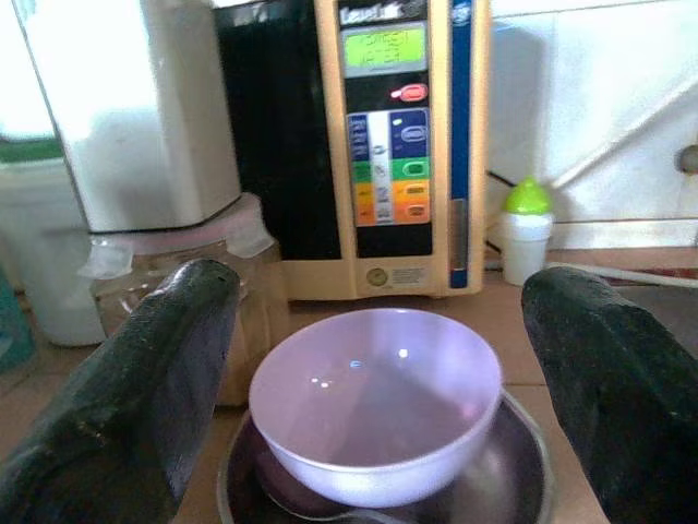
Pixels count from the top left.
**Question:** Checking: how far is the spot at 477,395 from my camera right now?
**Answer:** 10.5 inches

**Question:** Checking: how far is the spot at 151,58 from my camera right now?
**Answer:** 9.7 inches

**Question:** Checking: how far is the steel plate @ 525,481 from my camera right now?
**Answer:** 9.2 inches

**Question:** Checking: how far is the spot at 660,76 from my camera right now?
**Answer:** 19.3 inches

